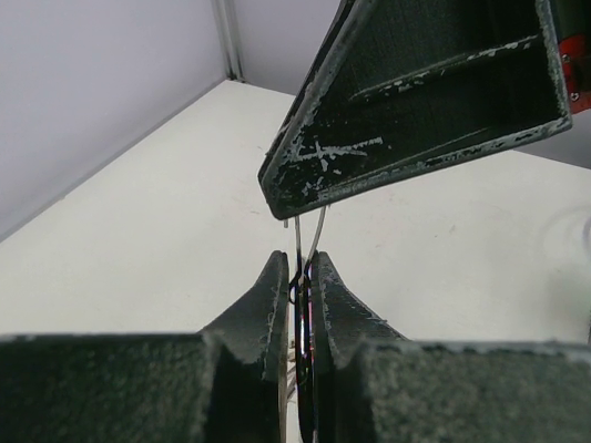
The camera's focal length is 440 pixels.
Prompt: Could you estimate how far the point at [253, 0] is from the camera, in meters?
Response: 0.798 meters

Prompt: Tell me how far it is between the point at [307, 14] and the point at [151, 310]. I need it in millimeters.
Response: 565 millimeters

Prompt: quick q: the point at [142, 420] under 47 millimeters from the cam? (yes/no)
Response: Yes

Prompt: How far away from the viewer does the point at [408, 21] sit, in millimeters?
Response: 111 millimeters

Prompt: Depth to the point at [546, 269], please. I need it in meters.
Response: 0.495 meters

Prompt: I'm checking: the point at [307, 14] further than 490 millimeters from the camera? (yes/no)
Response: Yes

